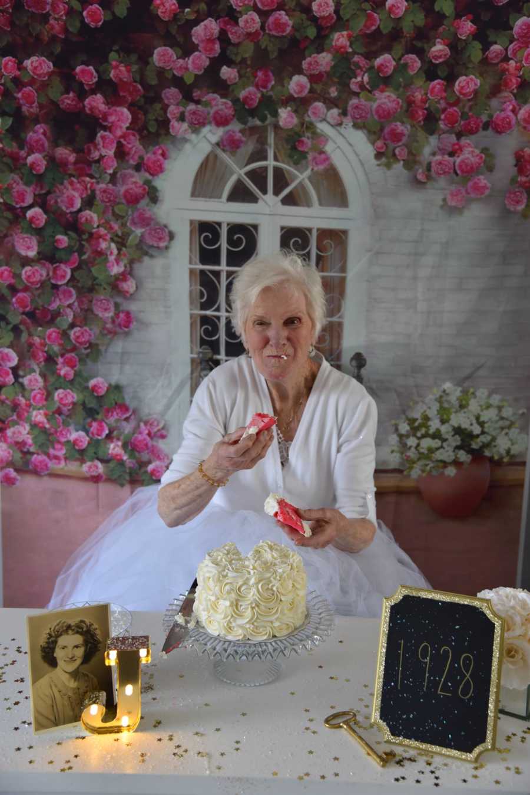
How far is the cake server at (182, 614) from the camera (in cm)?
148.2
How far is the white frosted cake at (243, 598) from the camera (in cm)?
131.3
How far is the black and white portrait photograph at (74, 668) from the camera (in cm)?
124.1
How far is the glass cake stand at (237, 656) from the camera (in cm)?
136.7
